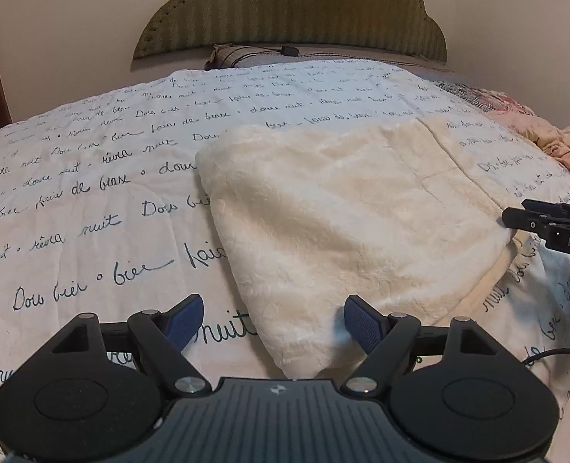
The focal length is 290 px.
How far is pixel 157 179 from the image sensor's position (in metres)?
0.281

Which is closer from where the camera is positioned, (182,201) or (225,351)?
(225,351)

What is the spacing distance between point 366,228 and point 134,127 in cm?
37.0

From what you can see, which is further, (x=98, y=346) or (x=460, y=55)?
(x=460, y=55)

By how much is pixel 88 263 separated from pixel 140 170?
0.440ft

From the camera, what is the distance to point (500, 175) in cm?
35.2

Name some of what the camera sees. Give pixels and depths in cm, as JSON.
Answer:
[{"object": "white bedspread", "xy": [85, 204], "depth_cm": 24.6}, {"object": "folded pants", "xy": [339, 212], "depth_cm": 21.1}, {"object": "headboard", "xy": [292, 16], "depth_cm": 121.4}]

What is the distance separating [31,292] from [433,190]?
37.0 centimetres

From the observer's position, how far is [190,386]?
0.190 feet

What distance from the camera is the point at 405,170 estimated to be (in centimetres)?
27.6

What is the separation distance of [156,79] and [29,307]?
137.4cm

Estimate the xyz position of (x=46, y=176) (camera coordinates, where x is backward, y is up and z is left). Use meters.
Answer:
(-0.281, 0.073, 0.309)

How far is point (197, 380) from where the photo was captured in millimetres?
61

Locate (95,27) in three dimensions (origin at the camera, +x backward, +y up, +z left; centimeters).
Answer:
(-87.5, 94.0, 85.5)

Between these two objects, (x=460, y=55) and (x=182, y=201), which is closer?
(x=182, y=201)

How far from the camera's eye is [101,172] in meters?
0.286

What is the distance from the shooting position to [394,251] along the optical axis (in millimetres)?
187

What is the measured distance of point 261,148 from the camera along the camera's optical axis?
0.248 m
